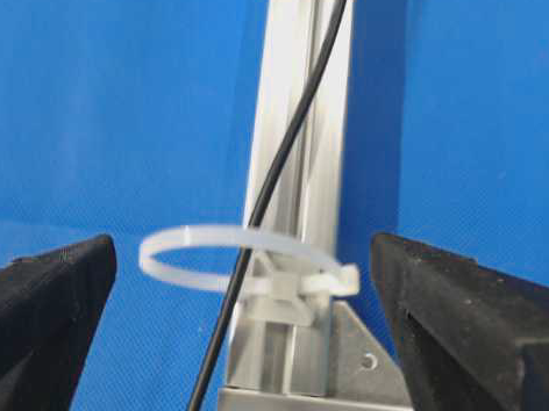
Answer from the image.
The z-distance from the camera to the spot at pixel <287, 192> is 0.240 m.
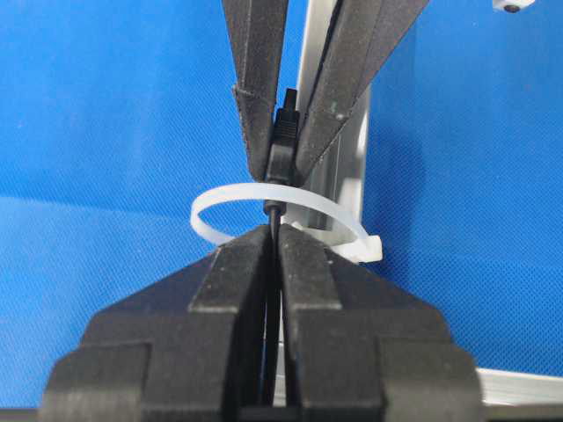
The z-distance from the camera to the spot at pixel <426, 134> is 0.251 m.
